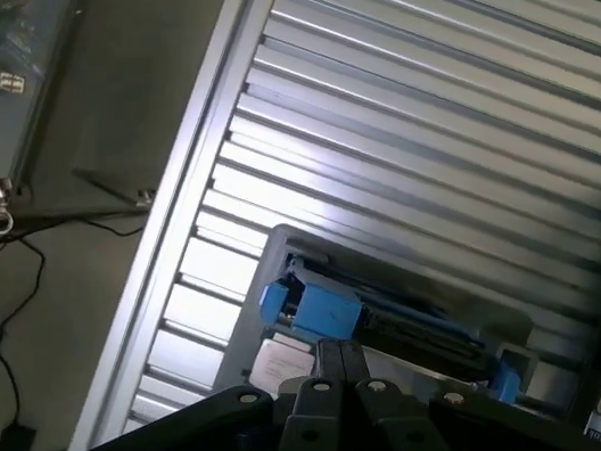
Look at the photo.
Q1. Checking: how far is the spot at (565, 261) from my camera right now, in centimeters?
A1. 34.5 cm

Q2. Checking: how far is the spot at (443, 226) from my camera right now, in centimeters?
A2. 34.7 cm

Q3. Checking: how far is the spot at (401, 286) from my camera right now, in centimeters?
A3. 34.8 cm

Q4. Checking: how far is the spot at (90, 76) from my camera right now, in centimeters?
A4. 117.4 cm

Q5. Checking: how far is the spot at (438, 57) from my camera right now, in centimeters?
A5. 34.2 cm

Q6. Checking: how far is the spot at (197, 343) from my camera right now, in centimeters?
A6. 35.9 cm

